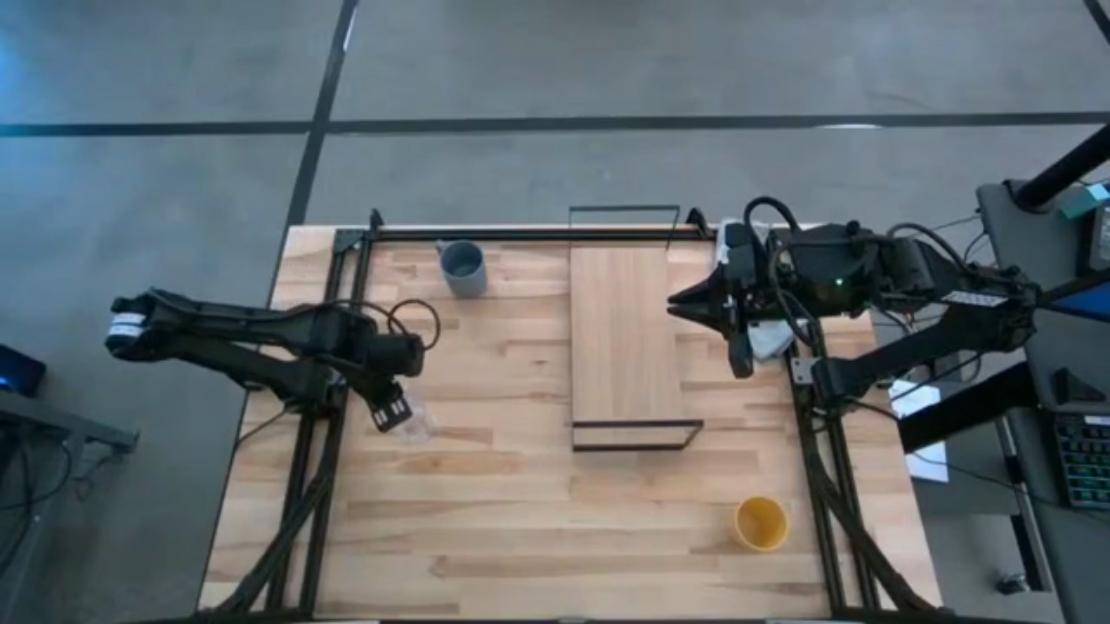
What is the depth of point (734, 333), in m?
0.59
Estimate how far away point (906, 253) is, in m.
0.56
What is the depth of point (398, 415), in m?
0.83
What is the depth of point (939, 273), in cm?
56.6
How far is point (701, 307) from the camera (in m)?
0.65
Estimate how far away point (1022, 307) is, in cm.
62.6
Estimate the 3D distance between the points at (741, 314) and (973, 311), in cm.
34.5
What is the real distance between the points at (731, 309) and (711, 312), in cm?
2.4
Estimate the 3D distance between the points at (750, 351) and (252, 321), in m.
0.60
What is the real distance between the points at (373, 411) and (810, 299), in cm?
62.5
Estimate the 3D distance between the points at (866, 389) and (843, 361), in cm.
5.5
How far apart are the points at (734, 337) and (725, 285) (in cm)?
8.7
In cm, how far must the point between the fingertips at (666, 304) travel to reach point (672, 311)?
1.4
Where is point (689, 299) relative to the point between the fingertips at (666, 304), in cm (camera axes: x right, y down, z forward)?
2.7, -0.6, -0.4
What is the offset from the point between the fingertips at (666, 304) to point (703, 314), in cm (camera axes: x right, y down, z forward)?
3.5, 1.3, -3.9
